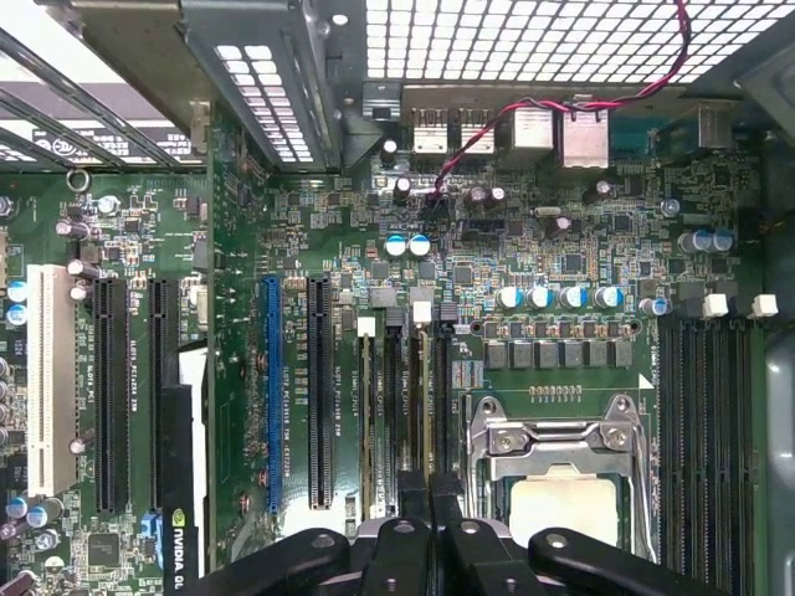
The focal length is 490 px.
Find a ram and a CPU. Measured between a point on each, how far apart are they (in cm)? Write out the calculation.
Ram: at (419, 397), depth ≈ 19.6 cm
CPU: at (565, 509), depth ≈ 19.5 cm
Gap in the image plane ≈ 7.3 cm
Depth gap = 19.6 − 19.5 = 0.1 cm
Total distance = √(gap in the image plane² + depth gap²) = √(7.3² + 0.1²) = 7.3 cm
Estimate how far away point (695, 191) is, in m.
0.207
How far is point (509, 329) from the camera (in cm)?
20.2
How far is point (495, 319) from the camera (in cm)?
20.2
